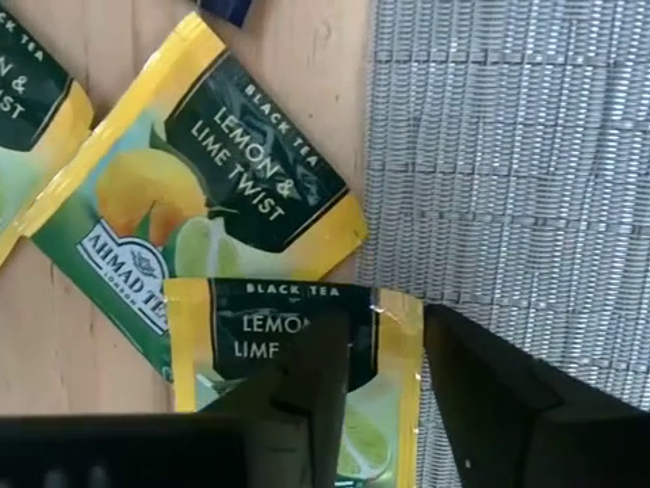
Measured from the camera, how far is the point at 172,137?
0.336 feet

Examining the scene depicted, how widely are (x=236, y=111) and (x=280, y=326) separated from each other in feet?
0.16

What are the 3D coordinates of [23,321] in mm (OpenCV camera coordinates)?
(-83, 21, 125)

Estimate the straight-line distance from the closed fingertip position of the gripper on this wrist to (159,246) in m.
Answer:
0.06

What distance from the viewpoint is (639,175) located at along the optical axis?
83 millimetres

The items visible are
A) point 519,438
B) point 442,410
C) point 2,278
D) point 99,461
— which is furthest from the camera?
point 2,278

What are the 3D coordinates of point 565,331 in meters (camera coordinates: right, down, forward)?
(0.053, 0.019, 0.093)

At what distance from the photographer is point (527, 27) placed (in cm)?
8.2

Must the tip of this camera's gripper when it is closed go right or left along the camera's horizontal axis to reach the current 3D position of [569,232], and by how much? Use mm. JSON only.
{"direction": "right", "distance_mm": 34}

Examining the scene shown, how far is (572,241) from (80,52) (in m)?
0.12

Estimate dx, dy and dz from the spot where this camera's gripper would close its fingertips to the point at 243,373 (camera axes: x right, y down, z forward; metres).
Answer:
(-0.037, 0.013, 0.002)

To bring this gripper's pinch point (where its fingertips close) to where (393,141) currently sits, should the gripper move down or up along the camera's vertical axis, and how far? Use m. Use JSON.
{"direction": "up", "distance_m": 0.041}

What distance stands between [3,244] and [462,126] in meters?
0.12

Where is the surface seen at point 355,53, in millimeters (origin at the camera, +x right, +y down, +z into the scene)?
(6, -39, 90)

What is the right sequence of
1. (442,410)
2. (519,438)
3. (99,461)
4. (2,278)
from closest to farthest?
(99,461)
(519,438)
(442,410)
(2,278)

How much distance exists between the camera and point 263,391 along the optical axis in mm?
64

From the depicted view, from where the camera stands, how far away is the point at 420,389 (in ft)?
0.34

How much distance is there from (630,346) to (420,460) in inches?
2.17

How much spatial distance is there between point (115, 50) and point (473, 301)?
98 mm

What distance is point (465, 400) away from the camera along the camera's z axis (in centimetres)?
7.9

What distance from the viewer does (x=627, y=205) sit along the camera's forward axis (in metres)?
0.09

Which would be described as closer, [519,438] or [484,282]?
[519,438]

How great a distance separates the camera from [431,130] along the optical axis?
0.09m

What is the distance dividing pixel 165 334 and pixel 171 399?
20 mm

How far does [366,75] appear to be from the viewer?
0.298 ft

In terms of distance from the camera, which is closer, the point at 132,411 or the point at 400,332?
the point at 400,332

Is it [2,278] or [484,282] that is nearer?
[484,282]
